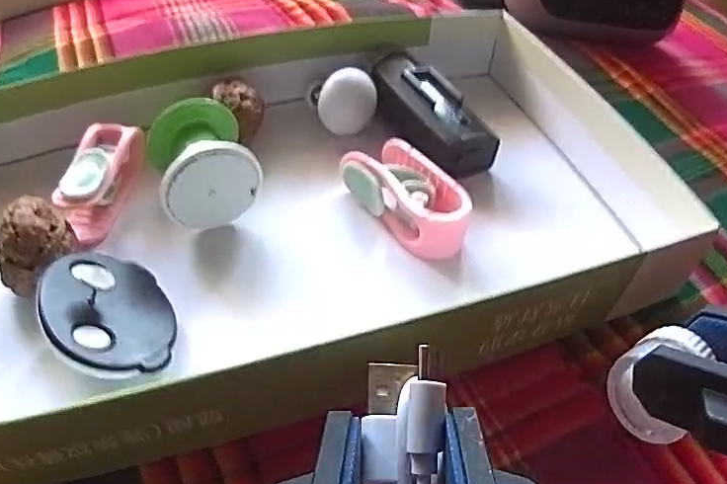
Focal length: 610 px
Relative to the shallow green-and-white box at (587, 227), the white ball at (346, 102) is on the left in the image.
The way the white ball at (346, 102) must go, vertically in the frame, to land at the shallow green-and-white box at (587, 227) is down.
